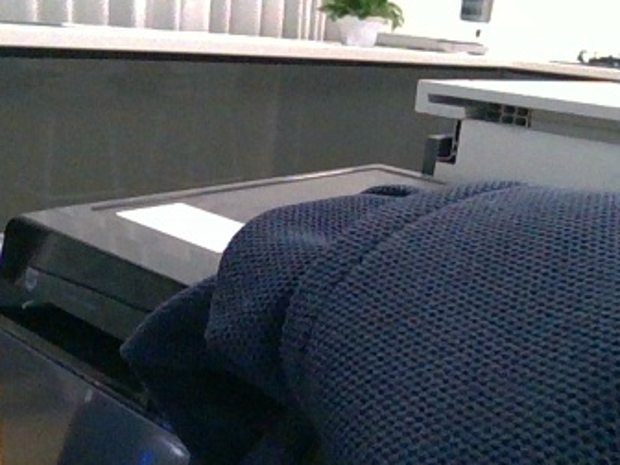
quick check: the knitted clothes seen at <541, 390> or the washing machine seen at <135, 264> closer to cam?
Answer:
Looks like the knitted clothes.
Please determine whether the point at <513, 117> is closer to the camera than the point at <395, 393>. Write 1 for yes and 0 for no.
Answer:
0
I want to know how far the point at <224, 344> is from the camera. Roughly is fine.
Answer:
Around 95 mm.
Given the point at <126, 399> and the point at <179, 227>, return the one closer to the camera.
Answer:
That would be the point at <126, 399>.
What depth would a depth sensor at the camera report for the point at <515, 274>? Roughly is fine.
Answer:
The point at <515, 274> sits about 73 mm away.
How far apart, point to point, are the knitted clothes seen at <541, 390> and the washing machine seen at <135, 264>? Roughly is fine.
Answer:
Estimated: 440 mm.
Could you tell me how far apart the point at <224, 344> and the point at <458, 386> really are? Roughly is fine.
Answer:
Roughly 38 mm.
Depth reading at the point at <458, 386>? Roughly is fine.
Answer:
About 66 mm.
